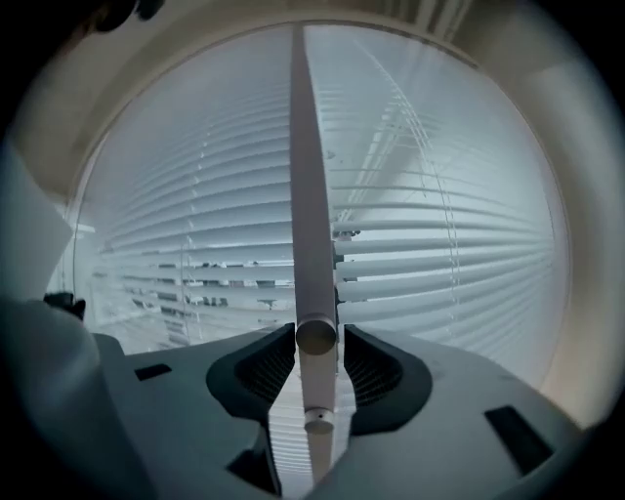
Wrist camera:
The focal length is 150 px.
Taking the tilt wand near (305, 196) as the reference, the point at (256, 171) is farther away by 2.3 cm.
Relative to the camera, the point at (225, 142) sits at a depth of 15.5 cm.
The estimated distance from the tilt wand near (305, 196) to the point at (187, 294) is 18.2 cm.
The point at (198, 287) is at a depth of 14.4 cm.
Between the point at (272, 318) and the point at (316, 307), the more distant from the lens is the point at (272, 318).
